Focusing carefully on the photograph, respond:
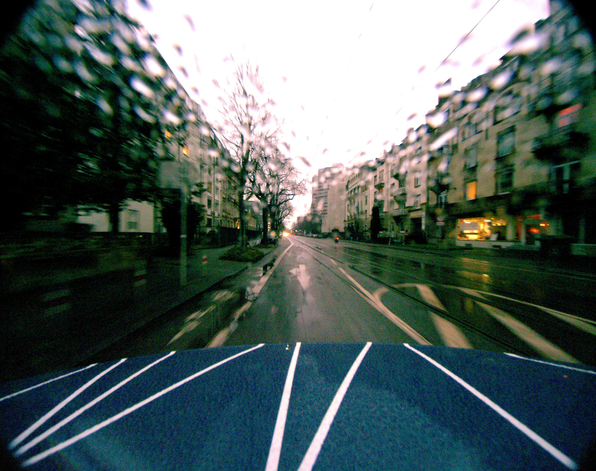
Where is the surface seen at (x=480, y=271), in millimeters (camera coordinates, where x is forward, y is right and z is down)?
(9568, 8273, 1525)

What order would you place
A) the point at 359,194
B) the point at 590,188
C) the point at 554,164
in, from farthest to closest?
1. the point at 359,194
2. the point at 554,164
3. the point at 590,188

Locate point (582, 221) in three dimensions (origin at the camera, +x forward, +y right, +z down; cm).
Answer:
(1423, 1927, -112)

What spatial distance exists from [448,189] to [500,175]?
5847 mm

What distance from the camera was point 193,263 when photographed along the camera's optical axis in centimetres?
1084

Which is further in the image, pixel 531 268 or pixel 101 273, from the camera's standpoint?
pixel 531 268

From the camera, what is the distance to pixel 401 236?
3528cm

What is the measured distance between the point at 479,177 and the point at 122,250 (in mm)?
29442

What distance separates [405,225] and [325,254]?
23.7m

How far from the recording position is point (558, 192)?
1498 cm

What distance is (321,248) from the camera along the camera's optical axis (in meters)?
22.2

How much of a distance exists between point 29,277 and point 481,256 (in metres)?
22.8

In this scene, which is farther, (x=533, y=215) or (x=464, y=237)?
(x=464, y=237)

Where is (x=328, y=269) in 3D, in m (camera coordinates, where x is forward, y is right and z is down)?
(9.54, 1.34, 1.46)

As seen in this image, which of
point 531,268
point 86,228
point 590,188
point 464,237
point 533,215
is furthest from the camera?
point 464,237

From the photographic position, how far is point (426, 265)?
35.7 ft

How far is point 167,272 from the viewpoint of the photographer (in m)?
8.38

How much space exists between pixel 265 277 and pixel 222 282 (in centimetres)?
170

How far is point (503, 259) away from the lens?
14.1m

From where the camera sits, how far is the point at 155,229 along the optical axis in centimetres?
1952

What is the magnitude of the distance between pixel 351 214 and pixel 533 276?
2156 inches

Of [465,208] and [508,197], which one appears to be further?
[465,208]

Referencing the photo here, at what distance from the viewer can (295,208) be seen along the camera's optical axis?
50415mm
